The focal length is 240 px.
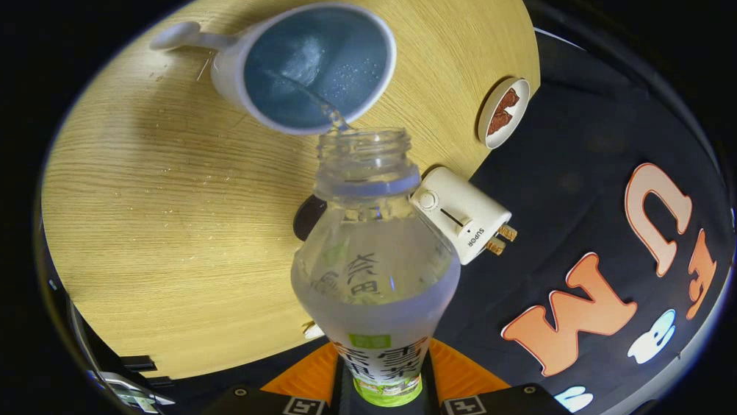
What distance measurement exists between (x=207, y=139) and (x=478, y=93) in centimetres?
40.2

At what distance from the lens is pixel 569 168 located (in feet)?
1.512

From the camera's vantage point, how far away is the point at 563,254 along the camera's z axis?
1.447 ft

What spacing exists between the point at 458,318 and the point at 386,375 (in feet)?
1.939

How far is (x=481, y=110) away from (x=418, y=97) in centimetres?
18.8

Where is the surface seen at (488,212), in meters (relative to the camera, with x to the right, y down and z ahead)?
(0.188, 0.004, 0.348)

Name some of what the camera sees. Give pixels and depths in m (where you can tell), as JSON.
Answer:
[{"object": "table", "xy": [160, 207]}, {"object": "cup", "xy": [315, 67]}, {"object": "bottle", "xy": [375, 273], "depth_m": 0.062}]

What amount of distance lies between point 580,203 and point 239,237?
0.705 meters

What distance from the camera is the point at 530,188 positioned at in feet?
1.702

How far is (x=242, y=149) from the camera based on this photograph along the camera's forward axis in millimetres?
192

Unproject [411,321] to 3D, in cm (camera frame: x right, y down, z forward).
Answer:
(1.2, 3.7, 6.1)

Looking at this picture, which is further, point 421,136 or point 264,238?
point 421,136

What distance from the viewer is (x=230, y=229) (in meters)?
0.230

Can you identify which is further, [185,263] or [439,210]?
[439,210]

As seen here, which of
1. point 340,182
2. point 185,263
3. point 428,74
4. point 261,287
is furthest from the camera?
point 261,287

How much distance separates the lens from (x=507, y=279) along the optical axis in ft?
1.677

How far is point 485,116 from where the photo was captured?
37.5 cm

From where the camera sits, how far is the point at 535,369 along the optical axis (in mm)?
391
